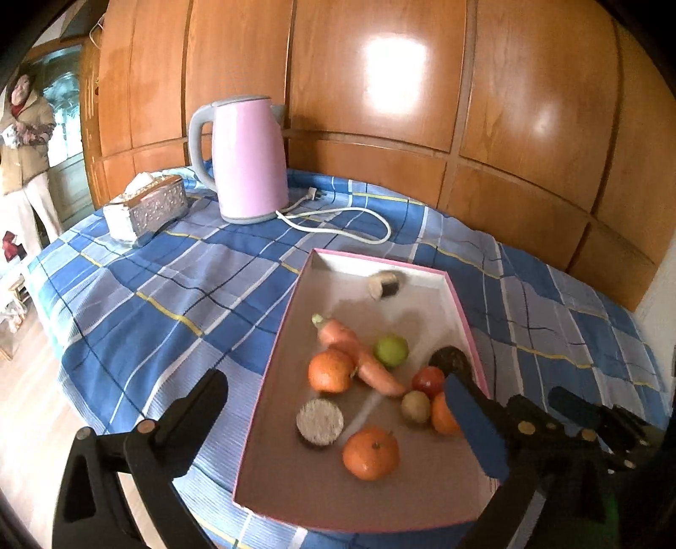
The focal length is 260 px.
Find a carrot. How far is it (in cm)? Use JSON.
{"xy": [359, 357], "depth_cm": 21.4}
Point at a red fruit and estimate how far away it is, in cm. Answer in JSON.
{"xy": [429, 380], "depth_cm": 20.3}
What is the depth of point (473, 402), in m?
0.078
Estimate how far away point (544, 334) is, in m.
0.293
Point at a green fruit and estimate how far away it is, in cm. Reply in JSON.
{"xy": [392, 349], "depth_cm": 22.1}
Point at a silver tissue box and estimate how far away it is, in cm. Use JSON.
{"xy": [146, 209], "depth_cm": 38.3}
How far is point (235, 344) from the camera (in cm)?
24.4
